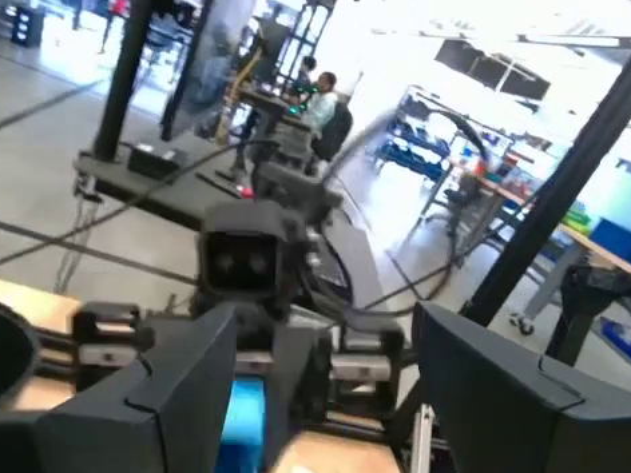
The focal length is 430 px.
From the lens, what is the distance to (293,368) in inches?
7.99

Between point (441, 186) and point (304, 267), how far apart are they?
5.349m

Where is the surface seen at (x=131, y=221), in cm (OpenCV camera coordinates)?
(-120.0, -10.0, 273.7)

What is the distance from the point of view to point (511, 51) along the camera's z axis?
4511 millimetres

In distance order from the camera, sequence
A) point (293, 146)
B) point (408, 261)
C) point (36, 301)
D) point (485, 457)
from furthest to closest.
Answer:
point (408, 261)
point (36, 301)
point (293, 146)
point (485, 457)

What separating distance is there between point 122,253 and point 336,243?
1612mm

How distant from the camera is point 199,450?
7.5 cm

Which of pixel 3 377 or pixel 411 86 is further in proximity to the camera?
pixel 411 86

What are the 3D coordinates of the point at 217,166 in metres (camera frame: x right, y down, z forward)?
(-0.271, -0.192, 1.171)

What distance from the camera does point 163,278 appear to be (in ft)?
7.722

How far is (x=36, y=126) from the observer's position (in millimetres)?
3338

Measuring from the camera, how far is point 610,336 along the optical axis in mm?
3469

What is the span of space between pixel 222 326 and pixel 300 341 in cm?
13.4

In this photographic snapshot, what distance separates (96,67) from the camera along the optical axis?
16.498 feet

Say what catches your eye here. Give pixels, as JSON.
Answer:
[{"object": "blue brick", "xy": [246, 413]}]

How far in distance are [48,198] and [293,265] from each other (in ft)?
9.140

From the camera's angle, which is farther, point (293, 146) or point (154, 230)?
point (154, 230)

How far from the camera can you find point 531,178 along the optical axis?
14.925 ft
